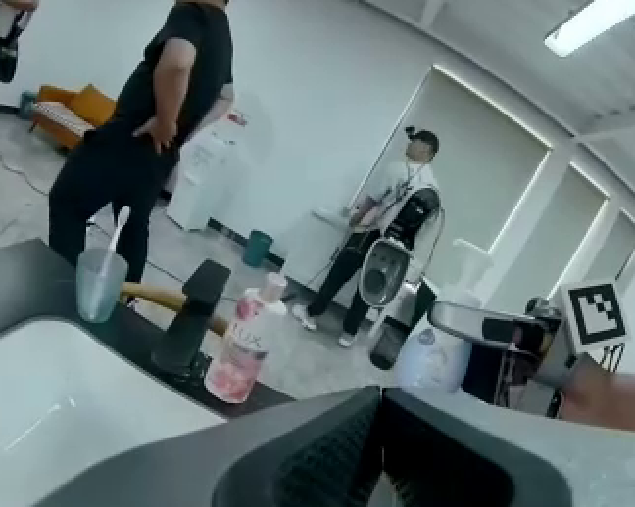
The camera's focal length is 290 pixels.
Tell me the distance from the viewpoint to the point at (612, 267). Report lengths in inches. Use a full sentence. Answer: The point at (612, 267) lies at roughly 99 in from the camera.
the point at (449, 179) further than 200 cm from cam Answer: Yes.
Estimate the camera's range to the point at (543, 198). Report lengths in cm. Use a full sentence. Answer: From the viewpoint of this photo, the point at (543, 198) is 245 cm away.
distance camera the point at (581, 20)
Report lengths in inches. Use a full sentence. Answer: The estimated depth of the point at (581, 20) from the camera is 35 in.
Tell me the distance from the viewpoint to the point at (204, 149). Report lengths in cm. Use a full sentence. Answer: The distance from the camera to the point at (204, 149) is 247 cm.
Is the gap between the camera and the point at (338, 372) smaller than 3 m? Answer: Yes.
